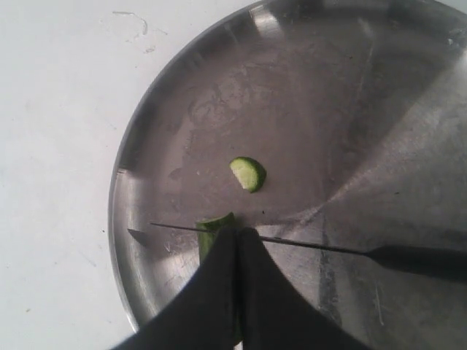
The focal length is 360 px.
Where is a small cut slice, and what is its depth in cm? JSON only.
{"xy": [248, 174], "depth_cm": 21.8}
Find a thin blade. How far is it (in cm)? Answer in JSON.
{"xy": [307, 245], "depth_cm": 21.0}
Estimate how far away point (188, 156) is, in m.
0.23
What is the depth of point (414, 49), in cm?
21.4
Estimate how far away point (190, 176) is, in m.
0.23
